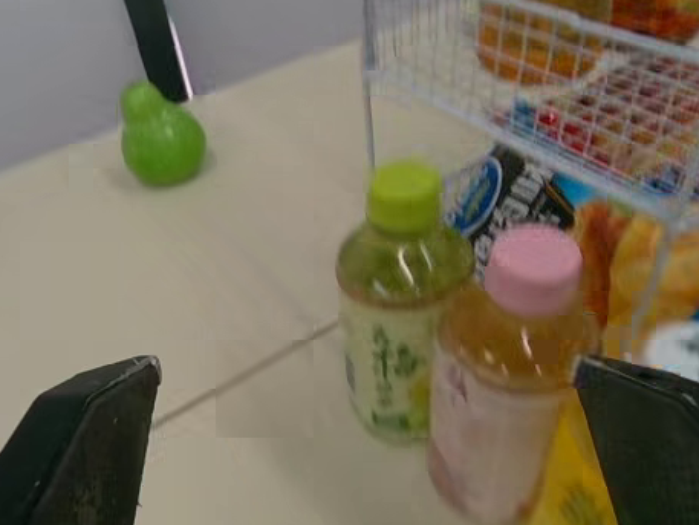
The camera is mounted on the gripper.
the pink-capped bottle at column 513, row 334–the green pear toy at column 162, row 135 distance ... 15 in
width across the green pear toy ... 3 in
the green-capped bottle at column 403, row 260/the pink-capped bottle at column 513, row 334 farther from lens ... the green-capped bottle
